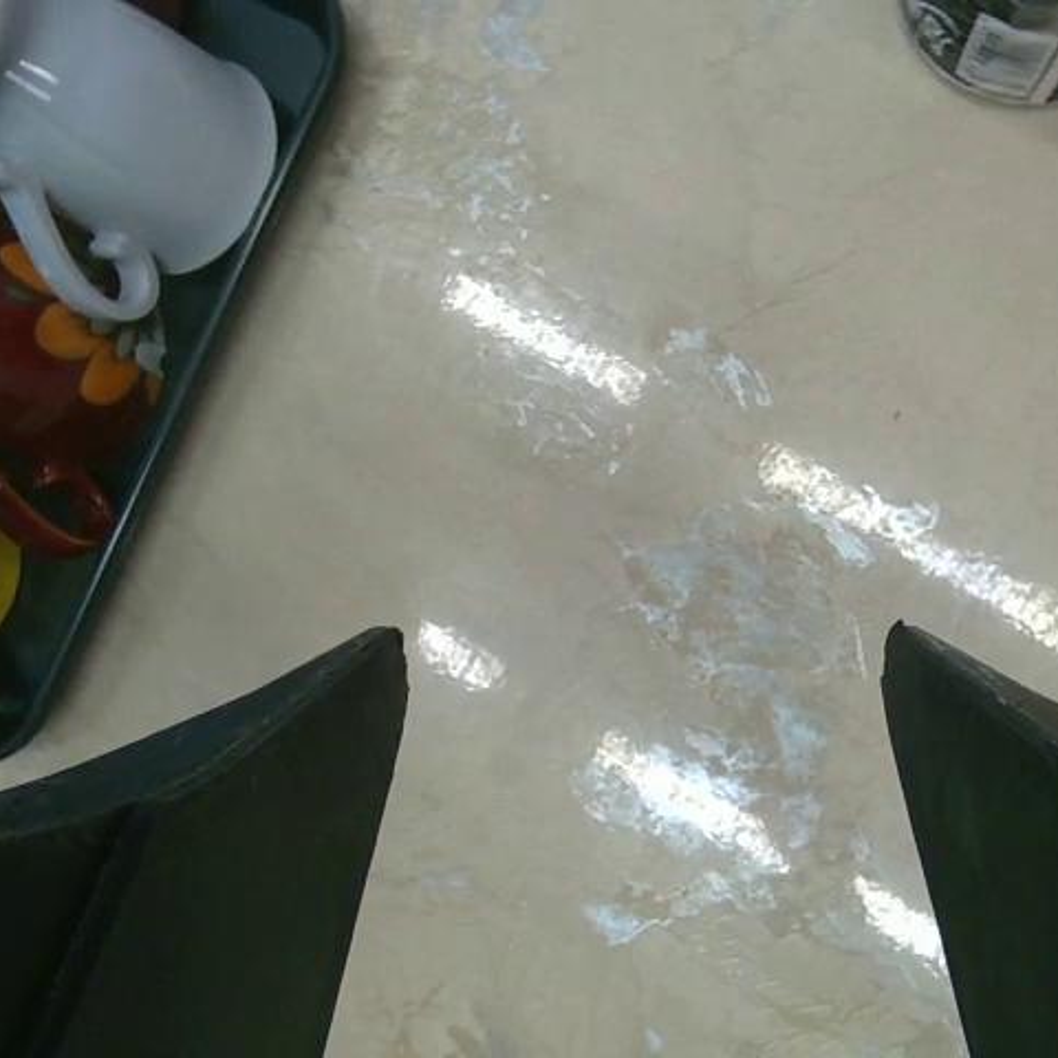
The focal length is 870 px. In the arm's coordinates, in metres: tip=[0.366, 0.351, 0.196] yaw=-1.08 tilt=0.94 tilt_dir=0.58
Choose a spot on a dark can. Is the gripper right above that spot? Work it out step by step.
Dark can: pixel (1026, 54)
Going straight down, the gripper lands at: (707, 617)
Offset right in the picture ≈ 0.106 m
Offset up in the picture ≈ 0.181 m
Picture right, in the arm's axes = (cos(yaw), sin(yaw)) = (cos(-1.08), sin(-1.08)) = (0.471, -0.882)
Picture up, in the arm's axes = (-sin(yaw), cos(yaw)) = (0.882, 0.471)
Move = offset right × picture right + offset up × picture up = 0.106 × (0.471, -0.882) + 0.181 × (0.882, 0.471) = (0.210, -0.008) m
New position = tip + move = (0.366, 0.351) + (0.210, -0.008) = (0.576, 0.343) m
Length of the move = √(0.210² + (-0.008)²) = 0.210 m
Lined up (within 0.02 m)? 0.210 ≥ 0.02, so no
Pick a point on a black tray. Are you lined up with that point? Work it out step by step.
Black tray: pixel (287, 42)
Going straight down, the gripper lands at: (707, 617)
Offset right in the picture ≈ -0.165 m
Offset up in the picture ≈ 0.228 m
Picture right, in the arm's axes = (cos(yaw), sin(yaw)) = (cos(-1.08), sin(-1.08)) = (0.471, -0.882)
Picture up, in the arm's axes = (-sin(yaw), cos(yaw)) = (0.882, 0.471)
Move = offset right × picture right + offset up × picture up = -0.165 × (0.471, -0.882) + 0.228 × (0.882, 0.471) = (0.123, 0.253) m
New position = tip + move = (0.366, 0.351) + (0.123, 0.253) = (0.489, 0.604) m
Length of the move = √(0.123² + 0.253²) = 0.281 m
Lined up (within 0.02 m)? 0.281 ≥ 0.02, so no
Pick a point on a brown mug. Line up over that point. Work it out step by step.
Brown mug: pixel (42, 395)
Going straight down, the gripper lands at: (707, 617)
Offset right in the picture ≈ -0.233 m
Offset up in the picture ≈ 0.079 m
Picture right, in the arm's axes = (cos(yaw), sin(yaw)) = (cos(-1.08), sin(-1.08)) = (0.471, -0.882)
Picture up, in the arm's axes = (-sin(yaw), cos(yaw)) = (0.882, 0.471)
Move = offset right × picture right + offset up × picture up = -0.233 × (0.471, -0.882) + 0.079 × (0.882, 0.471) = (-0.040, 0.243) m
New position = tip + move = (0.366, 0.351) + (-0.040, 0.243) = (0.326, 0.594) m
Length of the move = √((-0.040)² + 0.243²) = 0.246 m
Lined up already (within 0.02 m)? 0.246 ≥ 0.02, so no
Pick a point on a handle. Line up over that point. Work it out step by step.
Handle: pixel (18, 188)
Going straight down, the gripper lands at: (707, 617)
Offset right in the picture ≈ -0.213 m
Offset up in the picture ≈ 0.138 m
Picture right, in the arm's axes = (cos(yaw), sin(yaw)) = (cos(-1.08), sin(-1.08)) = (0.471, -0.882)
Picture up, in the arm's axes = (-sin(yaw), cos(yaw)) = (0.882, 0.471)
Move = offset right × picture right + offset up × picture up = -0.213 × (0.471, -0.882) + 0.138 × (0.882, 0.471) = (0.021, 0.253) m
New position = tip + move = (0.366, 0.351) + (0.021, 0.253) = (0.387, 0.604) m
Length of the move = √(0.021² + 0.253²) = 0.254 m
Lined up already (within 0.02 m)? 0.254 ≥ 0.02, so no
